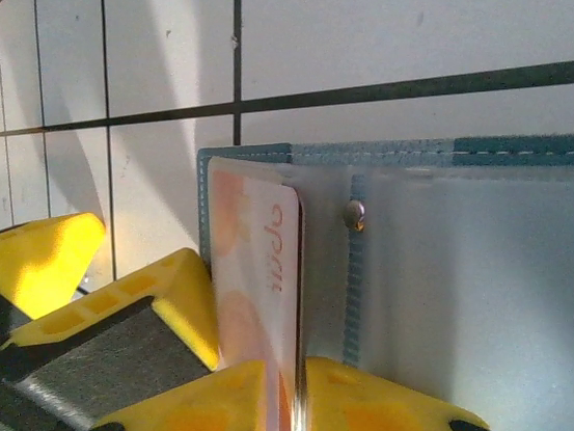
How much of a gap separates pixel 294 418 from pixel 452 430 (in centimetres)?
4.1

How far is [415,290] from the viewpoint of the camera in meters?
0.093

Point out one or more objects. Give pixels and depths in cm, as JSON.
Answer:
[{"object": "pinkish card", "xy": [253, 245], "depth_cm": 10.3}, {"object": "card holder", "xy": [482, 287], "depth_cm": 8.6}]

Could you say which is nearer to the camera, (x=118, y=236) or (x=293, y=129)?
(x=293, y=129)

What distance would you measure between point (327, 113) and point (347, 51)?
16 mm

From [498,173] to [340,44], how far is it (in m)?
0.052

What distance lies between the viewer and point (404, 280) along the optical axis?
0.310 ft

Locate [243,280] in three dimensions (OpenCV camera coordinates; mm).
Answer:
(-12, 18, 110)

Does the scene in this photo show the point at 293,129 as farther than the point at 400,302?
Yes

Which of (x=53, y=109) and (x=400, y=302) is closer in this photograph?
(x=400, y=302)

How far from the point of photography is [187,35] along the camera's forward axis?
5.99 inches

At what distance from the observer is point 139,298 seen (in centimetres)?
11.6

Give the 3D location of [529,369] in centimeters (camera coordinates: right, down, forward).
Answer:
(4.9, 3.1, 8.3)

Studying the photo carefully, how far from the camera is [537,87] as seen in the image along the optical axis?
79 mm

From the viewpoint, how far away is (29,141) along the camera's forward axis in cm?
29.4

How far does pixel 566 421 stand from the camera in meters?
0.079

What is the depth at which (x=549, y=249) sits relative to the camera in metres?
0.079
